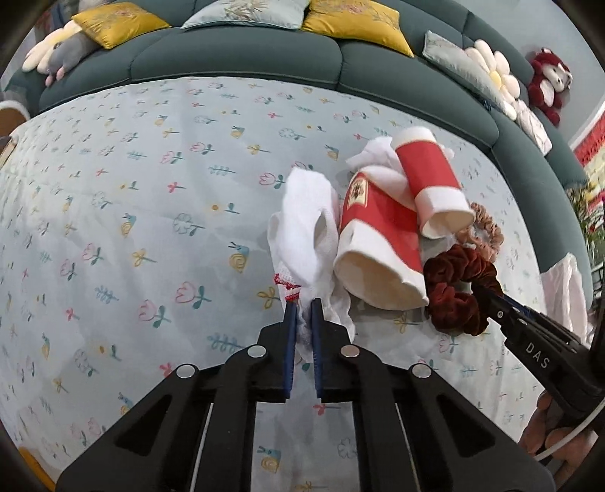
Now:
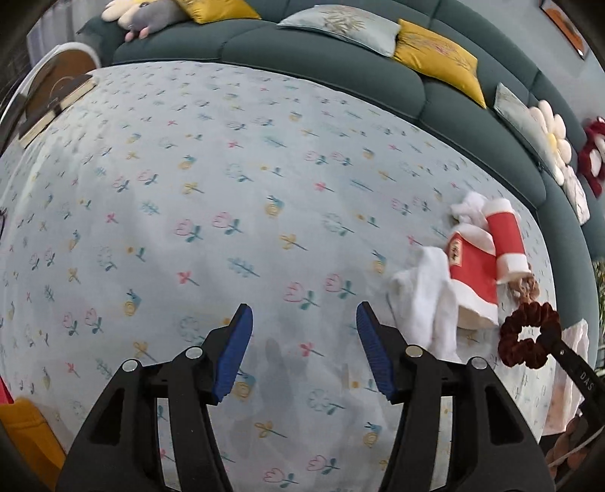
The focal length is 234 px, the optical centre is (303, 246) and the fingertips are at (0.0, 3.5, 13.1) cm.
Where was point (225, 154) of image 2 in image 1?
[94, 185]
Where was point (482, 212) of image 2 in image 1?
[391, 150]
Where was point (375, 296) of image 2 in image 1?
[233, 299]
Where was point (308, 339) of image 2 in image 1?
[167, 359]
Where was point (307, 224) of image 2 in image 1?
[157, 233]
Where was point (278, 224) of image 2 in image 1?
[132, 241]
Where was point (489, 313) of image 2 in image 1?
[413, 278]
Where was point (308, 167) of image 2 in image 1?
[163, 170]
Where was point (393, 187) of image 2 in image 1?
[265, 160]
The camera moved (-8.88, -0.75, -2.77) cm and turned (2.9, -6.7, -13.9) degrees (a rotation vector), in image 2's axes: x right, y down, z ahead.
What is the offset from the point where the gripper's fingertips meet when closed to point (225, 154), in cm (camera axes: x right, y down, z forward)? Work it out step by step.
Match in image 1: (94, 185)
Lens distortion: too large to triangulate
Depth ~ 20.4 cm
Right of the camera ~ -7.5 cm
Down from the camera ~ -8.8 cm
Offset = (right, down, depth) - fingertips = (-7.5, -8.8, 20.4) - (0.0, 3.5, 13.1) = (-7.5, -12.3, 7.3) cm
If I closed now, would that point be between the fingertips? no
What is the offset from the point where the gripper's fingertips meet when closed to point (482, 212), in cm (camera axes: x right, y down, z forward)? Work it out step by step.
Match in image 1: (391, 150)
Lens distortion: too large to triangulate
Depth ~ 19.6 cm
Right of the camera ~ 19.4 cm
Down from the camera ~ -3.6 cm
Offset = (right, down, depth) - fingertips = (19.4, -3.6, 19.6) - (0.0, 3.5, 13.1) = (19.4, -7.1, 6.5) cm
If I closed now, would that point be between the fingertips? no
